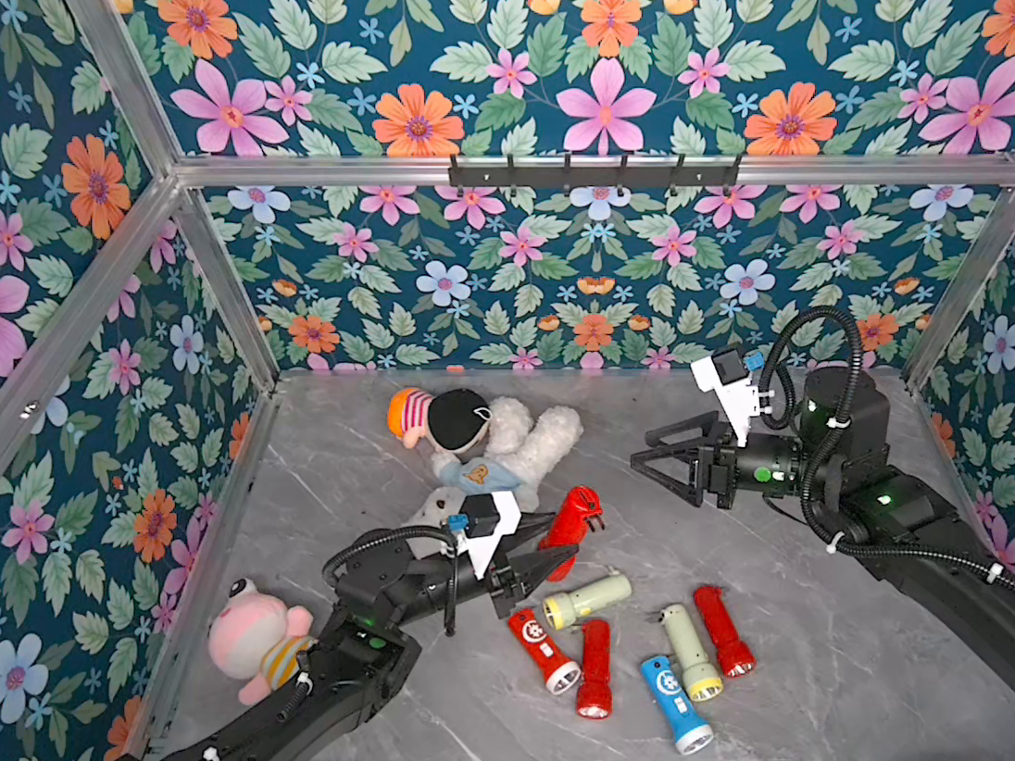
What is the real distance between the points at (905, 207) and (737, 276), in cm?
25.8
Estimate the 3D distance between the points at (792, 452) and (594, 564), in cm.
43.5
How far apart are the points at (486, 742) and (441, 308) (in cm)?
68.2
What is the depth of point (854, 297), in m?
1.14
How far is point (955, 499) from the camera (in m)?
1.12
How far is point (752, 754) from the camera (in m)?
0.82
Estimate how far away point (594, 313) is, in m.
1.17
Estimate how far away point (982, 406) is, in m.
1.09
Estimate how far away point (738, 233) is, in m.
1.05
